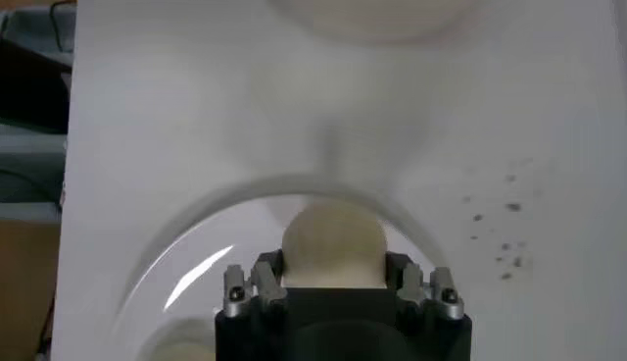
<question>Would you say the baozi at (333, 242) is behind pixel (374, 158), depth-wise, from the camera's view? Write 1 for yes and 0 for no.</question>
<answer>0</answer>
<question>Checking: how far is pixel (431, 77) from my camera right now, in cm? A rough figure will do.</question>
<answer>34 cm.</answer>
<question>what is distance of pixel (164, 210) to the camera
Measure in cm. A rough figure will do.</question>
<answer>Around 31 cm.</answer>
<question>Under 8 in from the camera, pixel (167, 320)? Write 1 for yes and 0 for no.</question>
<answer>0</answer>
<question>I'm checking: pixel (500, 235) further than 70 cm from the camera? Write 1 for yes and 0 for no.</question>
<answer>0</answer>
